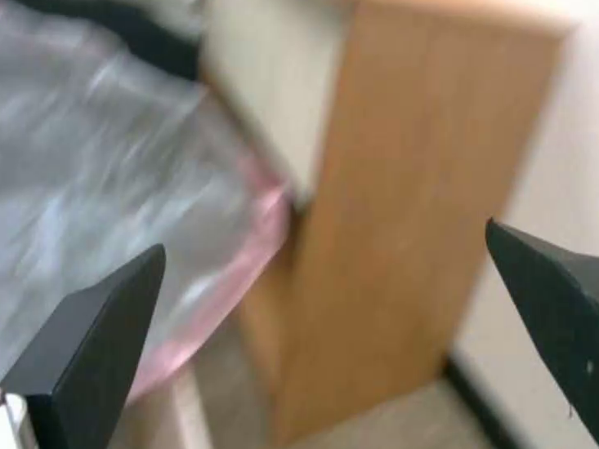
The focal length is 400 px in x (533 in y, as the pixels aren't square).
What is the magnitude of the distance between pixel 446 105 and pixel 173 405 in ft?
1.16

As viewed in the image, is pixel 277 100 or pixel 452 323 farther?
pixel 452 323

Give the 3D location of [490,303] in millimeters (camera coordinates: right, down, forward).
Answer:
(282, 87, 589)

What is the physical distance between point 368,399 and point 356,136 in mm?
361

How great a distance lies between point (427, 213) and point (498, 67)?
0.15 metres

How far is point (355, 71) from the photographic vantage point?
1.170ft

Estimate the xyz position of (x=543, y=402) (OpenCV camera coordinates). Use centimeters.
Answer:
(32.5, 17.8, 53.4)

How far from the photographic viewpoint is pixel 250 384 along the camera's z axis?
24.10 inches

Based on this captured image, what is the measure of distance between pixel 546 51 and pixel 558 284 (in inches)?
19.14

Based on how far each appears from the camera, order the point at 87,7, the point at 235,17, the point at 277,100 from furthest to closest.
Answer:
the point at 87,7, the point at 235,17, the point at 277,100

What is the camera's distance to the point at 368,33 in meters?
0.34

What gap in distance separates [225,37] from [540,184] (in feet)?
1.44

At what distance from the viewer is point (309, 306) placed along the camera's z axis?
46.1 cm

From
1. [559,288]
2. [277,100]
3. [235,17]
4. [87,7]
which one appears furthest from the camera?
[87,7]

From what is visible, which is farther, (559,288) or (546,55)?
(546,55)

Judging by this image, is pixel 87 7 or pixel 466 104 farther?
pixel 87 7

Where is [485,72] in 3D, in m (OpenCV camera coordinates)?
(0.209, -0.129, 0.442)

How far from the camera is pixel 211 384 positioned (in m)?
0.60

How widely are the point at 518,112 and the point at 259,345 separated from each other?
0.43 m

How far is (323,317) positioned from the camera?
0.48m

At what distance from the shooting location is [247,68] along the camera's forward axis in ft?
1.55

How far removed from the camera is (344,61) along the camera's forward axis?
0.35 metres

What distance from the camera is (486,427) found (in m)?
0.61
